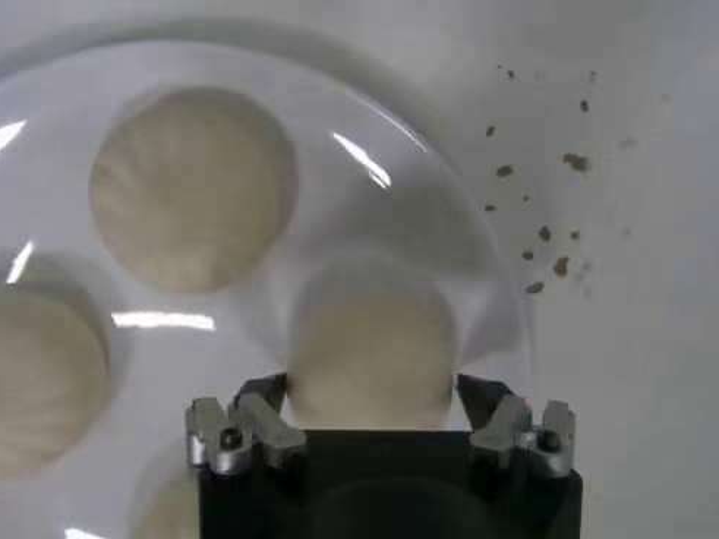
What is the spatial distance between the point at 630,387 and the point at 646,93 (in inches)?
6.41

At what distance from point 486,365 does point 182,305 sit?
0.159m

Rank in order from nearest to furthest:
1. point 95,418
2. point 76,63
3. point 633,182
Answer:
point 76,63
point 95,418
point 633,182

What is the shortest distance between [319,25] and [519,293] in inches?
6.51

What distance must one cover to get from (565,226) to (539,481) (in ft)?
0.508

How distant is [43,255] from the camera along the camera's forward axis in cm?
22.1

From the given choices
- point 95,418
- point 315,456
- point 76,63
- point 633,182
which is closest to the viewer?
point 315,456

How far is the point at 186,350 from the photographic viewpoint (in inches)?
9.32

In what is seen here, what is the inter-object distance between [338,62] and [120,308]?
0.529 feet

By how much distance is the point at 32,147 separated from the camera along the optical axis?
209mm

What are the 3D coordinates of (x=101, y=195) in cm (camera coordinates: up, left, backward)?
(3.4, 11.8, -21.6)

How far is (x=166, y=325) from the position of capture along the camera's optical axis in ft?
0.768

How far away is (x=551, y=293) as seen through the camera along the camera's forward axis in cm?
26.3

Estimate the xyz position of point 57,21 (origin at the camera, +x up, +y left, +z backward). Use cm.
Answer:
(11.5, 14.0, -21.8)

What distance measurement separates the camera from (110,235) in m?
0.219

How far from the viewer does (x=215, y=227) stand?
0.222 m

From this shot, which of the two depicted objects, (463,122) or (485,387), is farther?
(463,122)

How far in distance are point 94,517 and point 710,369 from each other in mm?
347

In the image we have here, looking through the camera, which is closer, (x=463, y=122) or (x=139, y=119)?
(x=139, y=119)

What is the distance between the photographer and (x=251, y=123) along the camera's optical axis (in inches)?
8.73

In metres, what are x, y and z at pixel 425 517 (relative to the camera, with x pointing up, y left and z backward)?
(-0.064, -0.017, -0.123)

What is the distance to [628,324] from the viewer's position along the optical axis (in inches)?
10.65

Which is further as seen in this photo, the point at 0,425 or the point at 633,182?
the point at 633,182
